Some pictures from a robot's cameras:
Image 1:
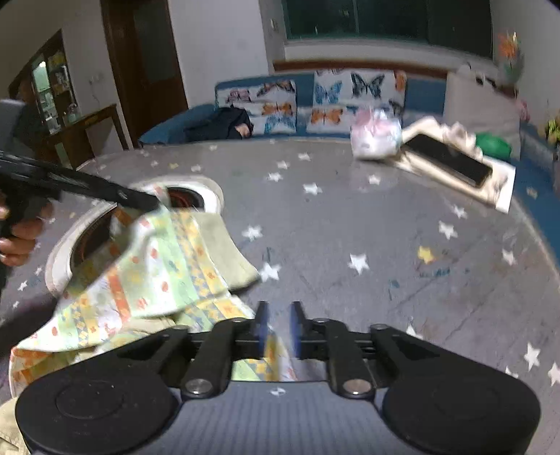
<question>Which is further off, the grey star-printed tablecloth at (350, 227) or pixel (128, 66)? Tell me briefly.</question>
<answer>Probably pixel (128, 66).</answer>
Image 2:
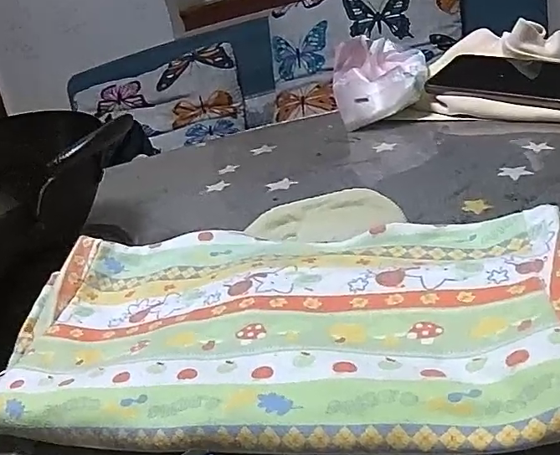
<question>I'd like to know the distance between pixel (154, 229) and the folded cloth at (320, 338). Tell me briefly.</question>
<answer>Somewhere around 0.295m.</answer>
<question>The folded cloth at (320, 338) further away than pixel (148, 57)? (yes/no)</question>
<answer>no</answer>
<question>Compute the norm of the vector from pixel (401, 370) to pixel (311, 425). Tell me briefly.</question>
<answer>Approximately 0.043m.</answer>
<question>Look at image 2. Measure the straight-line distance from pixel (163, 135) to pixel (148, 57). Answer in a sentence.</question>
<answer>My estimate is 0.343m.</answer>
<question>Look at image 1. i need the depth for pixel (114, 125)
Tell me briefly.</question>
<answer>2.469m or so.</answer>
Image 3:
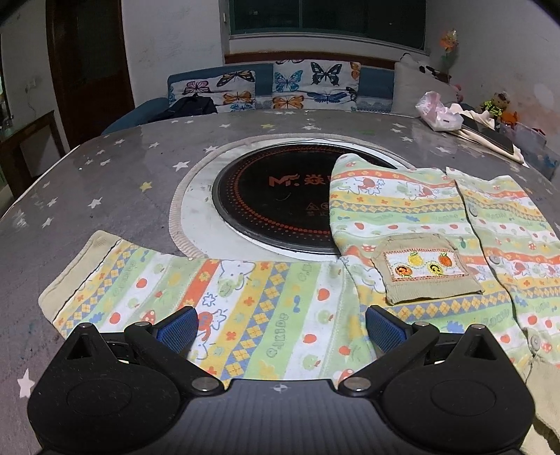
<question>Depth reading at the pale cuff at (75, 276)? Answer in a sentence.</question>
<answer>I'd say 0.177m.</answer>
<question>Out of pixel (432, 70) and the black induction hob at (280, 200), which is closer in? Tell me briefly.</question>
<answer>Should be the black induction hob at (280, 200).</answer>
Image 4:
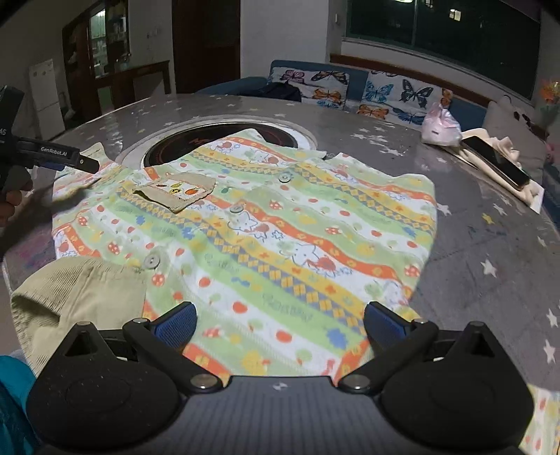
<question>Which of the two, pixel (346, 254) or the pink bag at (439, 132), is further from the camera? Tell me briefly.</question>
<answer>The pink bag at (439, 132), I'd say.</answer>
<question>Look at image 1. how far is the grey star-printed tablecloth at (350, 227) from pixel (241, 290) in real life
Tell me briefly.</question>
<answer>Straight line: 0.146m.</answer>
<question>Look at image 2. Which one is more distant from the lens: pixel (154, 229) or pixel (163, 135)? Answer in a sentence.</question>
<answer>Pixel (163, 135) is farther.</answer>
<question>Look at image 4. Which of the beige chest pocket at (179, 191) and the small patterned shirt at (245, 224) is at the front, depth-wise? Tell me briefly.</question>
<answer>Closer: the small patterned shirt</answer>
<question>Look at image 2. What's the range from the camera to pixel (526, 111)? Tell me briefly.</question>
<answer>0.529m from the camera.</answer>
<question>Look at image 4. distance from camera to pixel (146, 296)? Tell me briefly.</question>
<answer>Depth: 0.153m.</answer>
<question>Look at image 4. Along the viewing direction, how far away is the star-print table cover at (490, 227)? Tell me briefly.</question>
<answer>Looks like 0.245m.</answer>
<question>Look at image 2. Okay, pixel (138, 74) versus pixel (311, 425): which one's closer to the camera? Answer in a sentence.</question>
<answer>Pixel (311, 425) is closer.</answer>
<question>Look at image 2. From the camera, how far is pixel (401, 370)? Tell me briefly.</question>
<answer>Maybe 0.238m.</answer>
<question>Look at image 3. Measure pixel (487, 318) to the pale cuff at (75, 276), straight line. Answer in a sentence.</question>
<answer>They're about 0.335m apart.</answer>
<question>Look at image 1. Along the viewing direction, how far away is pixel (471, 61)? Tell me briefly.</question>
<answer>1.646m.</answer>
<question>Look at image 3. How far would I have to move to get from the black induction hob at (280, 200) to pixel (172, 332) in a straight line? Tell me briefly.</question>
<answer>Straight line: 0.188m.</answer>
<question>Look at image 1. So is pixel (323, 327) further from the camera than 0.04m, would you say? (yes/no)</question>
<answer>yes</answer>
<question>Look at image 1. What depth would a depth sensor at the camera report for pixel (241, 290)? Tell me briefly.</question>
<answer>Approximately 0.248m.</answer>
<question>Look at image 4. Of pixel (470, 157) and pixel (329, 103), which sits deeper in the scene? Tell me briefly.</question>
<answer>Farther: pixel (329, 103)</answer>
